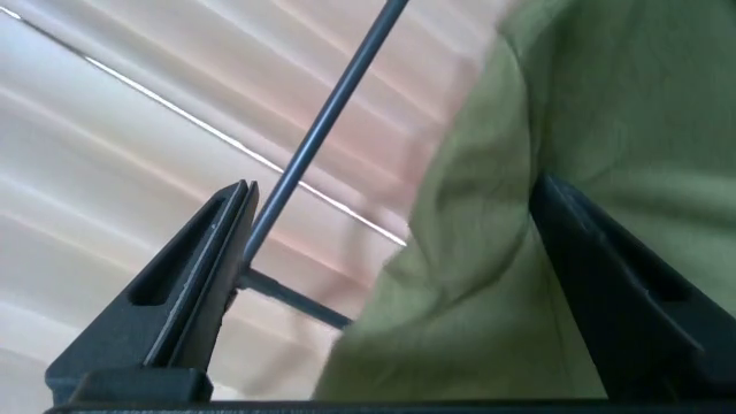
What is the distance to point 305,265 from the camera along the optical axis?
2.074 feet

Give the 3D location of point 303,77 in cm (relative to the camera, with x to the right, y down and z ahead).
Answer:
(-10.0, -20.1, 59.3)

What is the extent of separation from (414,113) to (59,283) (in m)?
0.602

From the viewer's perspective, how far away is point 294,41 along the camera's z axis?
1.908ft

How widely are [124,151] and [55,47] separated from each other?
0.493 ft

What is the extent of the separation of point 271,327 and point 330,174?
10.80 inches

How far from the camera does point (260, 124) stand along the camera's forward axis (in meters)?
0.585

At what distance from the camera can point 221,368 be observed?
0.614m

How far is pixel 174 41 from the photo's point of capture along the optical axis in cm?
53.4

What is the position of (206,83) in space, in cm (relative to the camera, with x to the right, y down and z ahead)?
(-23.6, -18.0, 55.4)

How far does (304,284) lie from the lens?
0.639 meters

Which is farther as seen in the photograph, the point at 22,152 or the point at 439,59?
the point at 439,59

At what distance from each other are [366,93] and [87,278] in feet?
1.662

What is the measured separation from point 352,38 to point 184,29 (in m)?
0.249

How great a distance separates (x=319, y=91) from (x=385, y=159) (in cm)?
15.8

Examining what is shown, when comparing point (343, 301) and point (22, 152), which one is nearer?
point (22, 152)

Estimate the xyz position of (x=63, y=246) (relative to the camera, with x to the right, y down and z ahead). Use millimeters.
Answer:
(-426, 59, 523)

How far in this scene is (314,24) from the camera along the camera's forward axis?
0.586 meters

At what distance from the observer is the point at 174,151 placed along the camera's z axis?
551mm

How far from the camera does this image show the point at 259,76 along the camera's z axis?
57.4 centimetres
